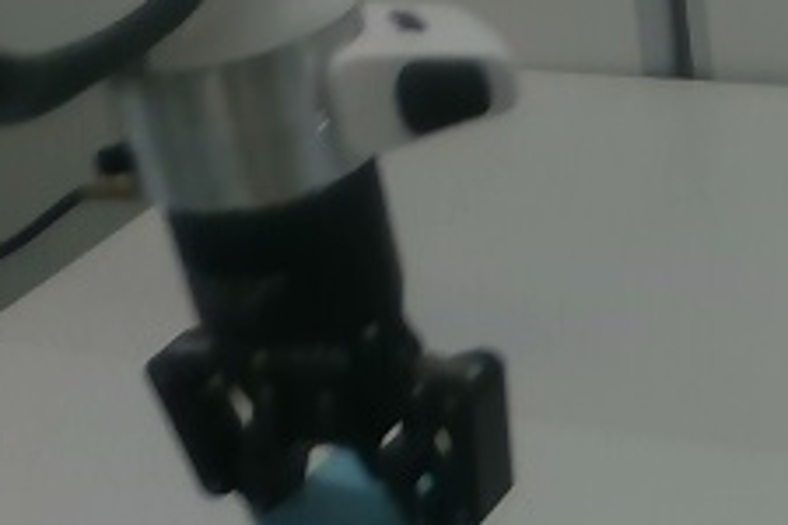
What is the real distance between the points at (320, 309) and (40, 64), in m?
0.143
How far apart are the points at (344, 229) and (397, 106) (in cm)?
4.4
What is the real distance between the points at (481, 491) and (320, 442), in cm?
6.3
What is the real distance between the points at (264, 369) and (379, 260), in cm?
6.6
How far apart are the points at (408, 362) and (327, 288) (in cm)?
4.4
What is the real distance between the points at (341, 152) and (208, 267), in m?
0.061
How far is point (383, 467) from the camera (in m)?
0.748
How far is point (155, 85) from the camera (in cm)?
66.0
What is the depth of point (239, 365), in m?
0.759
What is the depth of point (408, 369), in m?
0.735
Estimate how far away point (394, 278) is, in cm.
73.1
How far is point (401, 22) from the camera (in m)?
0.707
